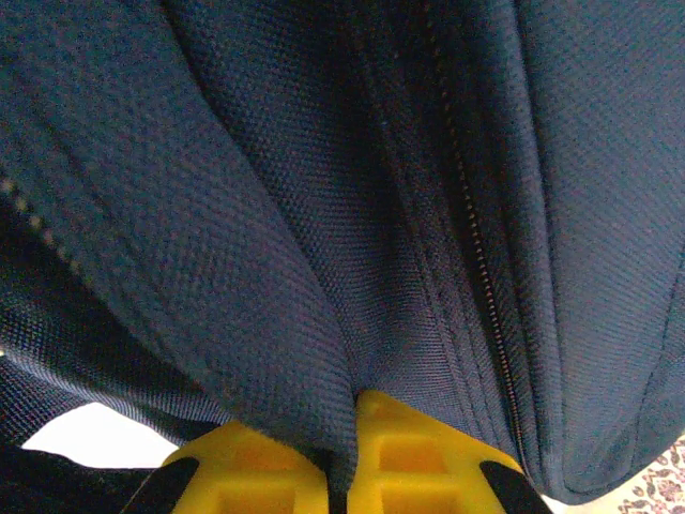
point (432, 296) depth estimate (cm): 9.4
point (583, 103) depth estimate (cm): 6.8
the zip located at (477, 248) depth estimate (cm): 8.4
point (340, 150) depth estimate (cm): 7.4
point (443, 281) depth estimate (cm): 9.1
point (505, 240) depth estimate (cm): 8.0
